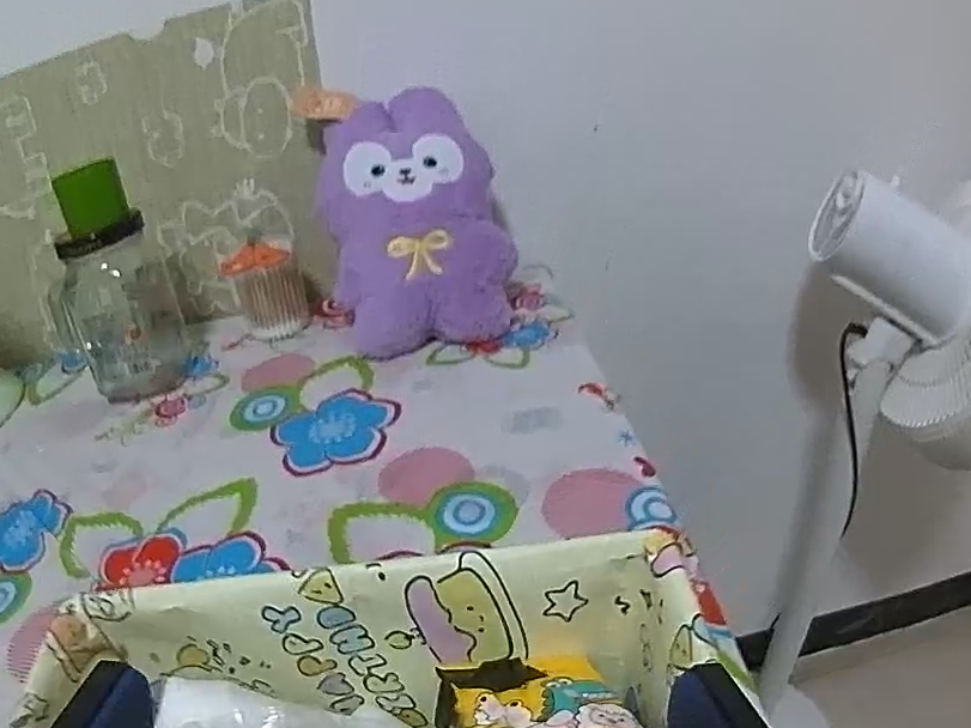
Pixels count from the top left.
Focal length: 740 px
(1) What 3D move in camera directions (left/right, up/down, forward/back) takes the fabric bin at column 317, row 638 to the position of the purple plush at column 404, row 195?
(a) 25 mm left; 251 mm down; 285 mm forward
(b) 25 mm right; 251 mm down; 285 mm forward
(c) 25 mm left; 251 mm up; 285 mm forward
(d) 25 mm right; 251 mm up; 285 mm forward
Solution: (d)
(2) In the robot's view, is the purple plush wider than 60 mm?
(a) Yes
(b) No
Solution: (a)
